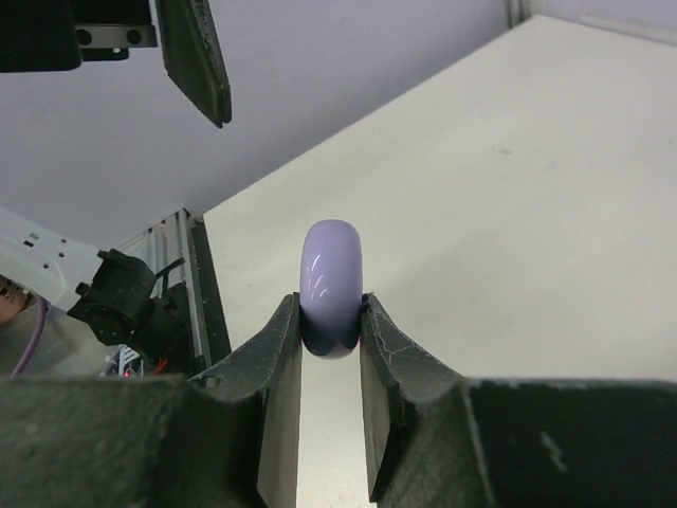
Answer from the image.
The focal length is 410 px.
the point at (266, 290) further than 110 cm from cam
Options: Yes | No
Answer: No
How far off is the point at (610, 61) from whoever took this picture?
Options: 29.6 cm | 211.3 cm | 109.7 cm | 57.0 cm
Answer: 57.0 cm
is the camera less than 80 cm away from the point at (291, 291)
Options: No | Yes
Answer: Yes
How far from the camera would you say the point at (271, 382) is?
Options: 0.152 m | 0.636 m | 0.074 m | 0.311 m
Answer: 0.074 m
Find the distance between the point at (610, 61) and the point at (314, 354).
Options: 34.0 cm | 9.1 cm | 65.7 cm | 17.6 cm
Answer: 65.7 cm
